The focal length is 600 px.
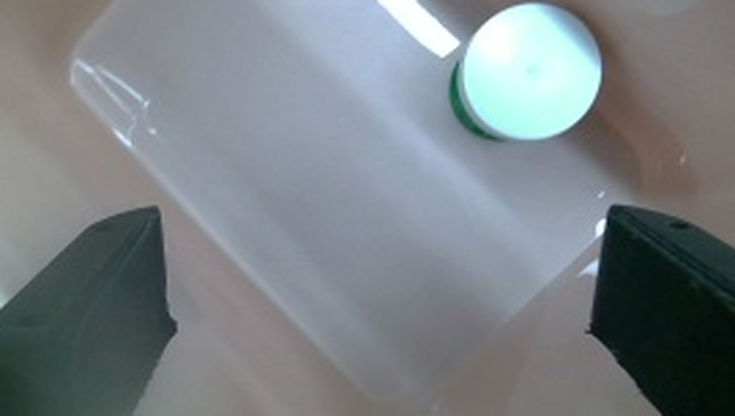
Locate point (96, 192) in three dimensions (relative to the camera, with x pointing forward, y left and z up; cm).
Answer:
(19.4, 9.1, 0.5)

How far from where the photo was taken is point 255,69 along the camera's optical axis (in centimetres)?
23.6

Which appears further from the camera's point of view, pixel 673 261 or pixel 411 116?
pixel 411 116

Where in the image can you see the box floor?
[296,192]

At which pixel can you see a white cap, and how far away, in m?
(528, 72), 0.179 m

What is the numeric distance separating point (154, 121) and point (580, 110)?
16.2cm

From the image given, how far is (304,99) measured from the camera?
0.775 feet

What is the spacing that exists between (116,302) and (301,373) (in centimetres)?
17.4

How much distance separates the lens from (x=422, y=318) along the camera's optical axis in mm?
241

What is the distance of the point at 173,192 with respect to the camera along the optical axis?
0.241 meters

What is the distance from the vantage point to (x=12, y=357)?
0.063 metres

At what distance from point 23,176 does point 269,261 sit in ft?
0.339

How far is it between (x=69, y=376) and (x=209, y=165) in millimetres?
182

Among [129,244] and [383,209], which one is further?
[383,209]

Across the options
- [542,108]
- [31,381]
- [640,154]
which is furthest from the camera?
[640,154]

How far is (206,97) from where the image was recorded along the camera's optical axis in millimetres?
238

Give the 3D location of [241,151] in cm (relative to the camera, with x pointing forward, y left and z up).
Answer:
(23.9, 5.1, 2.3)

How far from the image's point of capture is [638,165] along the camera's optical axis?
0.233 m

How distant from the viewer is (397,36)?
0.233 m
